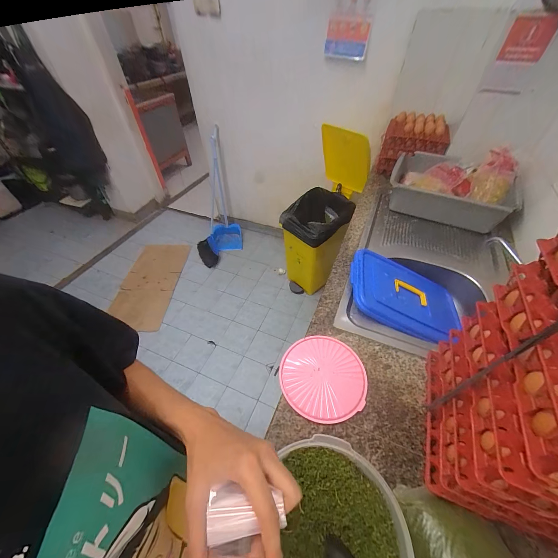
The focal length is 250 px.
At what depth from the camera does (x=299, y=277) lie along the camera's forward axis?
6.111ft

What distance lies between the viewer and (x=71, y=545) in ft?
0.572

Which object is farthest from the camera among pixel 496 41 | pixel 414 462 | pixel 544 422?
pixel 496 41

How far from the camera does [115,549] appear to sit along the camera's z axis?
20.9 cm

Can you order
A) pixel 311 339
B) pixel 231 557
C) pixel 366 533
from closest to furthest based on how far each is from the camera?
pixel 231 557
pixel 366 533
pixel 311 339

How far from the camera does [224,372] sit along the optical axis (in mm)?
1461

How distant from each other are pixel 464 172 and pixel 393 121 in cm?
55.0

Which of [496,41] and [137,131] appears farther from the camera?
[137,131]

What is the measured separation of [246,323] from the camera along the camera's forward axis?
5.641 feet

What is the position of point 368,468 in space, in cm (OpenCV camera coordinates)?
(13.2, 28.1, 36.5)

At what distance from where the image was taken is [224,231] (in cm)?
228.3

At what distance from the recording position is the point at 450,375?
19.85 inches

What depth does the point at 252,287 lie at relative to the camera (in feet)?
6.343

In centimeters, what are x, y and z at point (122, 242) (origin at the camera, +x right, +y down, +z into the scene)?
(-144.6, -33.5, 227.7)

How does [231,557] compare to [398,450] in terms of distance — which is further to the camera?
[398,450]

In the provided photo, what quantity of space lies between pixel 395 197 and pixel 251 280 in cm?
119.5

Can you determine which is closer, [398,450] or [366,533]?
[366,533]

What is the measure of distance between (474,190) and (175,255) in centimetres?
204.6

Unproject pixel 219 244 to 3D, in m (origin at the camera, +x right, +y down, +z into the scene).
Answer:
(-0.545, -0.317, 2.257)

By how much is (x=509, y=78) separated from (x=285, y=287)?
154.8 centimetres

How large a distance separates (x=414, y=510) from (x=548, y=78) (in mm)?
1457

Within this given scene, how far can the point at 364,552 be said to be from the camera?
12.73 inches

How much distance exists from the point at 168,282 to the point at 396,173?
172.3 centimetres
